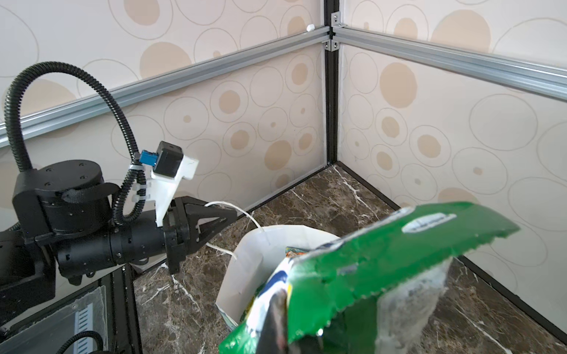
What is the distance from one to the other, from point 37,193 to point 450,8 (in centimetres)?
63.8

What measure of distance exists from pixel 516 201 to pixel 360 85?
0.429 m

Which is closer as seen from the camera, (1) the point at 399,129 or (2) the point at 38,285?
(2) the point at 38,285

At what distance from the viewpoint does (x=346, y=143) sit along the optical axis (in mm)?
863

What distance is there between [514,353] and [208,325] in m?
0.613

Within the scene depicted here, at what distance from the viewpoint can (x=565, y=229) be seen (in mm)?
429

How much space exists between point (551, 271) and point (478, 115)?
0.318m

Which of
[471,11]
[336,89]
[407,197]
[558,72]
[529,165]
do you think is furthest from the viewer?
[336,89]

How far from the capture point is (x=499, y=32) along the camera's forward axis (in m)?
0.383

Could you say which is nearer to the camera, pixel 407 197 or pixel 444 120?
pixel 444 120

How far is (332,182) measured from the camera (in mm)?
839

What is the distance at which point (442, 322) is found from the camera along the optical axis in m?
0.520

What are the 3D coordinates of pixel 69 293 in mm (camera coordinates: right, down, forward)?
(-560, 285, 676)

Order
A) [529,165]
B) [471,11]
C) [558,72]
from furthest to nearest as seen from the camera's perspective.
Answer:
[529,165], [471,11], [558,72]

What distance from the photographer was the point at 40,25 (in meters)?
0.399

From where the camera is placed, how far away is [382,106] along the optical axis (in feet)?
2.150

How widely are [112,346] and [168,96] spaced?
53.3cm

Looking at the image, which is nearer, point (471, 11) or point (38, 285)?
point (38, 285)

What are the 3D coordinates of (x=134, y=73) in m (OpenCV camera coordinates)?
(-0.301, -0.197, 0.498)

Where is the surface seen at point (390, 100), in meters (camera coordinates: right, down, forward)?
(0.278, -0.187, 0.627)

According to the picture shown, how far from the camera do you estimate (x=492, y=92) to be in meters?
0.429

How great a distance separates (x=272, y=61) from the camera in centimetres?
64.3

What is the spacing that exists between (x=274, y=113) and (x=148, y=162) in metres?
0.481
